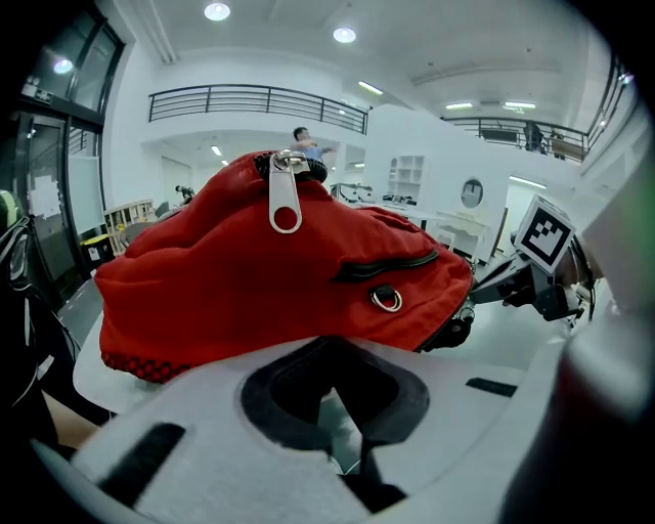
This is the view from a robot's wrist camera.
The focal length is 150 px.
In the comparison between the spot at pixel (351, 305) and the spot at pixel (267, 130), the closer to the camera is the spot at pixel (351, 305).
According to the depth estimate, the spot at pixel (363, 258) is 10.3 cm from the camera.
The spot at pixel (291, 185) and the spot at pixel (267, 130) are 436.8 cm apart.
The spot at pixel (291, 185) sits 6.4 cm from the camera.
